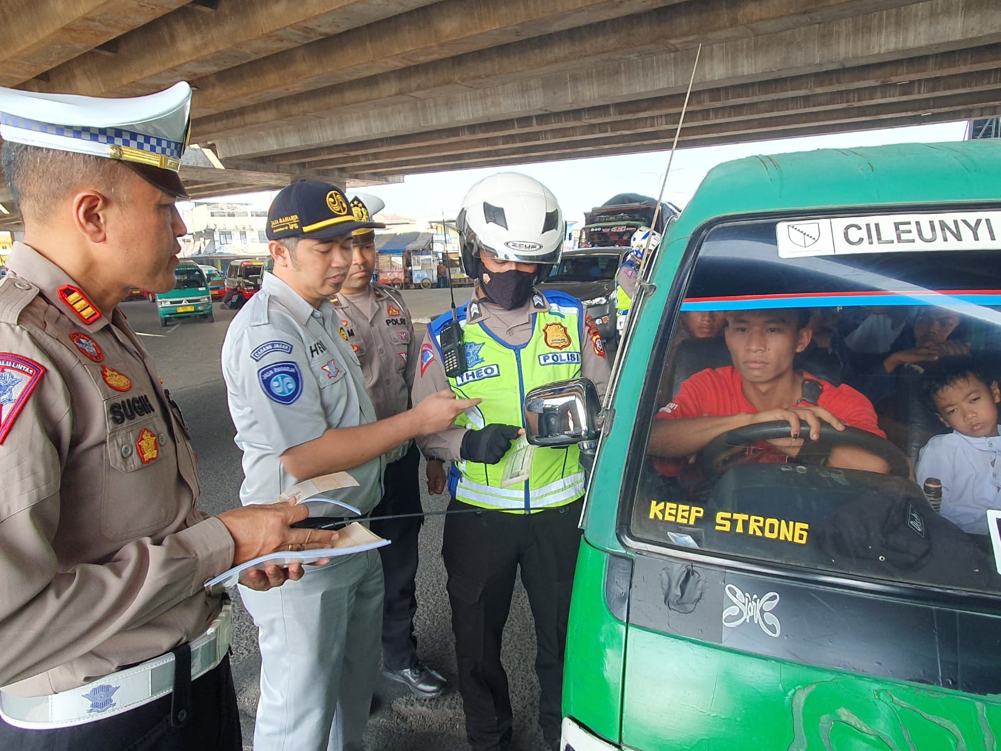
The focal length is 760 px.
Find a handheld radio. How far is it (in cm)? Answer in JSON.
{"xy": [452, 335], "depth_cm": 188.9}
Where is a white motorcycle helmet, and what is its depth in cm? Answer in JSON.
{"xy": [511, 223], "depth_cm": 188.5}
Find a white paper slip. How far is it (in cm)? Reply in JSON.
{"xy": [283, 558], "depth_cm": 126.8}
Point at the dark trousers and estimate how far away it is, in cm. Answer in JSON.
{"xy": [400, 560], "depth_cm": 248.2}
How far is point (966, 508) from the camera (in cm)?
125.6
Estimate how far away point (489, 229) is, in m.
1.902
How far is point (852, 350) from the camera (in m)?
1.412
